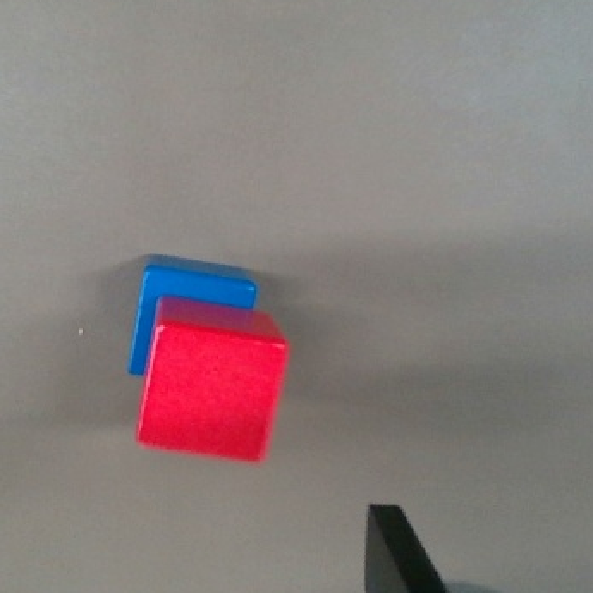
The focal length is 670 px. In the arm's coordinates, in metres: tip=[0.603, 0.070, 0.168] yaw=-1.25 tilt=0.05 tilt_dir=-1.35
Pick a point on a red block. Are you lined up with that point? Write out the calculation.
Red block: at (212, 380)
Going straight down, the gripper lands at: (180, 423)
Offset right in the picture ≈ 0.011 m
Offset up in the picture ≈ 0.015 m
Picture right, in the arm's axes = (cos(yaw), sin(yaw)) = (cos(-1.25), sin(-1.25)) = (0.315, -0.949)
Picture up, in the arm's axes = (-sin(yaw), cos(yaw)) = (0.949, 0.315)
Move = offset right × picture right + offset up × picture up = 0.011 × (0.315, -0.949) + 0.015 × (0.949, 0.315) = (0.018, -0.006) m
Target = tip + move = (0.603, 0.070) + (0.018, -0.006) = (0.621, 0.064) m
Distance to move = √(0.018² + (-0.006)²) = 0.019 m
Lined up (within 0.02 m)? 0.019 < 0.02, so yes
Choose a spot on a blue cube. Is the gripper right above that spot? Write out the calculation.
Blue cube: at (195, 282)
Going straight down, the gripper lands at: (180, 423)
Offset right in the picture ≈ 0.008 m
Offset up in the picture ≈ 0.043 m
Picture right, in the arm's axes = (cos(yaw), sin(yaw)) = (cos(-1.25), sin(-1.25)) = (0.315, -0.949)
Picture up, in the arm's axes = (-sin(yaw), cos(yaw)) = (0.949, 0.315)
Move = offset right × picture right + offset up × picture up = 0.008 × (0.315, -0.949) + 0.043 × (0.949, 0.315) = (0.043, 0.006) m
Target = tip + move = (0.603, 0.070) + (0.043, 0.006) = (0.646, 0.076) m
Distance to move = √(0.043² + 0.006²) = 0.043 m
Lined up (within 0.02 m)? 0.043 ≥ 0.02, so no
